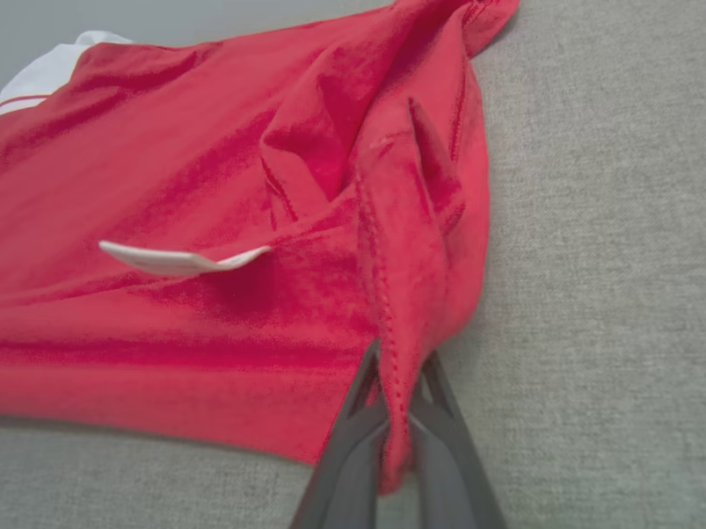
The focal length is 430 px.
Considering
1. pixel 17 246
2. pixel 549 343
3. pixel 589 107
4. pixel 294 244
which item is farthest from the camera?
pixel 17 246

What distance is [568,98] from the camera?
6.32 inches

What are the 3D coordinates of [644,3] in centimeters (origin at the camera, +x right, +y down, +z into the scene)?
(13.1, -11.8, 19.2)

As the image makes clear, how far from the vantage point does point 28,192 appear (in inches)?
9.69

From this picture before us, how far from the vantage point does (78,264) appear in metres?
0.187

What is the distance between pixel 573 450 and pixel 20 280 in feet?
0.720

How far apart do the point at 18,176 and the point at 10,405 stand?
16.8 cm

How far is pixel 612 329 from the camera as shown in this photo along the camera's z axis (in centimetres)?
10.3

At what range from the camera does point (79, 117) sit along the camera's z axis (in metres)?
0.286

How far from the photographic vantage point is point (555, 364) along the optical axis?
0.339 ft

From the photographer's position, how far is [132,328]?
0.144m

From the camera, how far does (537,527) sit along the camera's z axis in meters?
0.084

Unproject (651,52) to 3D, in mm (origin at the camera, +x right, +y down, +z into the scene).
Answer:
(116, -84, 166)

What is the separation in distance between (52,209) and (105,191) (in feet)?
0.102

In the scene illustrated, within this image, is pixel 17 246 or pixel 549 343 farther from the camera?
pixel 17 246

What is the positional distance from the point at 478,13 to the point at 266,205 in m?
0.135

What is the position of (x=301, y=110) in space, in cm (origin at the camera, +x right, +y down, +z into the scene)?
(-1.8, -5.3, 15.8)

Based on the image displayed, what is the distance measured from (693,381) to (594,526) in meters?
0.041

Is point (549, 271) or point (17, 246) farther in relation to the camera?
point (17, 246)

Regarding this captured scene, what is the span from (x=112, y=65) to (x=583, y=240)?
303 millimetres

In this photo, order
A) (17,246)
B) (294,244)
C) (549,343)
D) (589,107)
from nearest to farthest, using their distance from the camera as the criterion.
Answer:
(549,343) < (294,244) < (589,107) < (17,246)

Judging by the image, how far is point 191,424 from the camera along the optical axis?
12.8cm

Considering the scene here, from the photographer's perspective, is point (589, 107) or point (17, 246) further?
point (17, 246)
